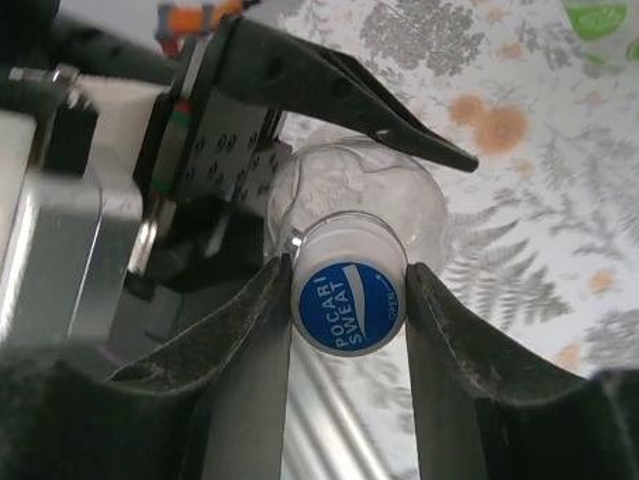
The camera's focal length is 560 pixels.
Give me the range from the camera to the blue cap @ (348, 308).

137 millimetres.

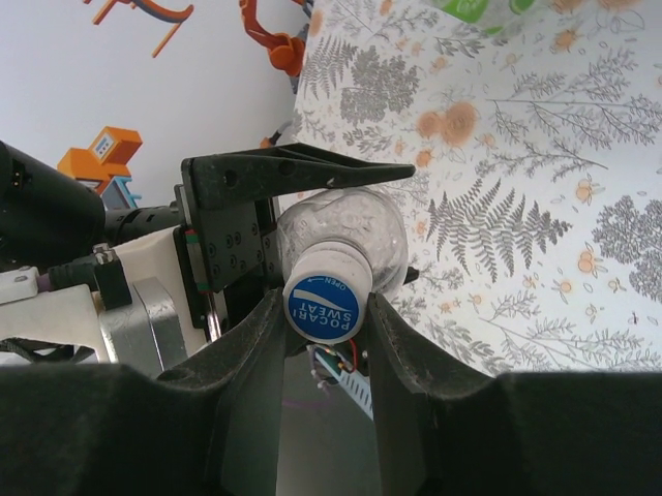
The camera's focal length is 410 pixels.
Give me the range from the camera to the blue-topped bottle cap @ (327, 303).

132 millimetres.

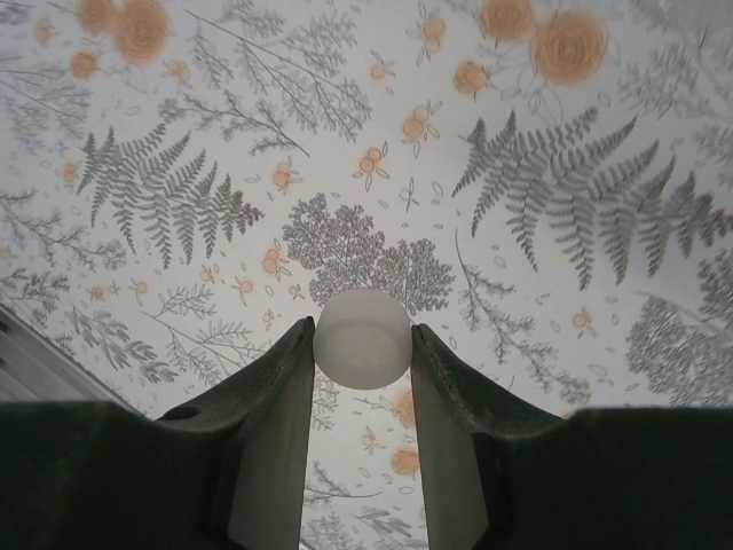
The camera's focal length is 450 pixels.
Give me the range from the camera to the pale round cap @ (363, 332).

133 millimetres.

